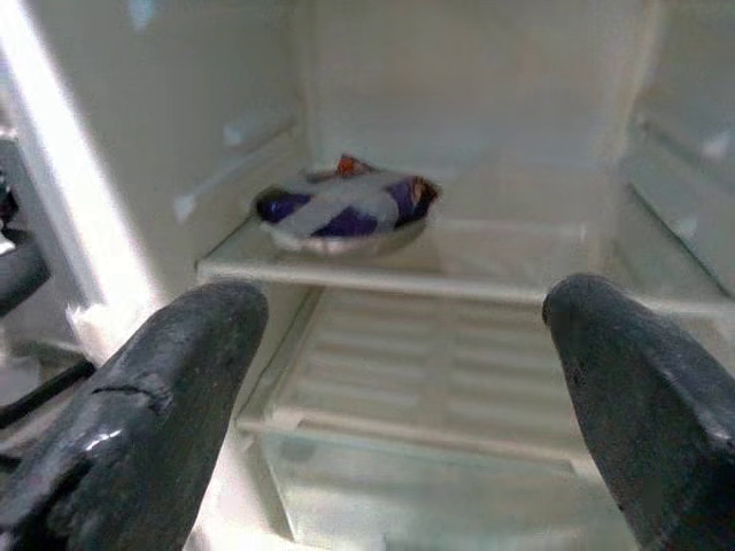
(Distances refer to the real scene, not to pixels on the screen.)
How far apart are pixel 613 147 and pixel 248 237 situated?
376 mm

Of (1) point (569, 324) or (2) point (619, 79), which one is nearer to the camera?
(1) point (569, 324)

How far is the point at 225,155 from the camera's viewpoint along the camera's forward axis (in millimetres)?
379

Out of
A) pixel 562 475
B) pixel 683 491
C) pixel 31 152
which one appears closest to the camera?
pixel 683 491

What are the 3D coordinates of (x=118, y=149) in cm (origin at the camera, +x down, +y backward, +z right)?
(-7.1, -27.2, -14.7)

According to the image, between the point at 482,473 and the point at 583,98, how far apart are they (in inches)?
14.72

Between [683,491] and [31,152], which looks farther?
[31,152]

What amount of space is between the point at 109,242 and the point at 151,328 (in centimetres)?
23.6

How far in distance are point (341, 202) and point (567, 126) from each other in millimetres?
271

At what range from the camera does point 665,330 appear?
0.233 ft

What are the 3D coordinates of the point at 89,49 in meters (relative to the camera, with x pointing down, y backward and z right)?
(-0.118, -0.245, -0.148)

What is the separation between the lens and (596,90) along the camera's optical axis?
1.485 ft

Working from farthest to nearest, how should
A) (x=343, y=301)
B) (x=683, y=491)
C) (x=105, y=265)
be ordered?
(x=343, y=301) → (x=105, y=265) → (x=683, y=491)

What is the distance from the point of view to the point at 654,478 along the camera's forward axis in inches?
2.60

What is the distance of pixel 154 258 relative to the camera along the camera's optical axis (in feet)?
1.02

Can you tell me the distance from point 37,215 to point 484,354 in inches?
15.00

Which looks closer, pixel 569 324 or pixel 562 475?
pixel 569 324

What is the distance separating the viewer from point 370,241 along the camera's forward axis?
32.3cm

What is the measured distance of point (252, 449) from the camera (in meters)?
0.44

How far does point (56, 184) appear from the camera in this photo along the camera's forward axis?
237mm

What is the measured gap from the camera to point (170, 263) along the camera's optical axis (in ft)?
1.07

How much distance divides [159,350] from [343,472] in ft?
1.36

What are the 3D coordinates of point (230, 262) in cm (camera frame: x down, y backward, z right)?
(-0.5, -34.1, -10.1)
